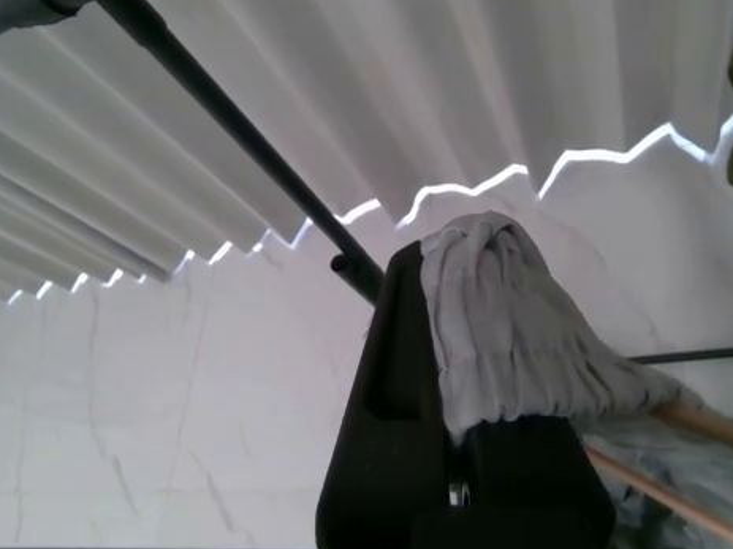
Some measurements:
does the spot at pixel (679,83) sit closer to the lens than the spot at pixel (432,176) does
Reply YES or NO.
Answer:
YES
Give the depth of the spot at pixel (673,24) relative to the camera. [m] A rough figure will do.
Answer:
around 1.0 metres
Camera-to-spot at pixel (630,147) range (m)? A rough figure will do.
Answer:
around 1.3 metres
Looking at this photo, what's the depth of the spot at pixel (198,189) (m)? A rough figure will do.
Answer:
around 1.6 metres
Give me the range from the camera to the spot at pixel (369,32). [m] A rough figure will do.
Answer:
around 1.1 metres
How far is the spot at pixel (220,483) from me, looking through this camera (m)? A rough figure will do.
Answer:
around 1.4 metres
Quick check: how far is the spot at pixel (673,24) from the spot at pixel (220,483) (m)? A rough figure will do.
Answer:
around 1.5 metres
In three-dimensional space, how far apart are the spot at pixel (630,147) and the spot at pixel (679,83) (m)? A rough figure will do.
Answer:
around 0.2 metres
